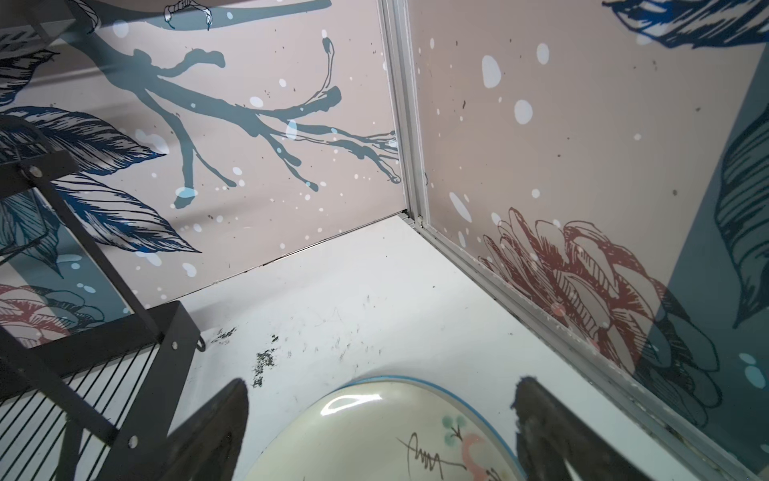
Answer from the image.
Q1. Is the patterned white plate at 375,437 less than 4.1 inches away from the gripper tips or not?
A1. No.

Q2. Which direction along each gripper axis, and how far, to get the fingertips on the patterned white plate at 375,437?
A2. Left by 0.2 inches, down by 5.8 inches, forward by 2.6 inches.

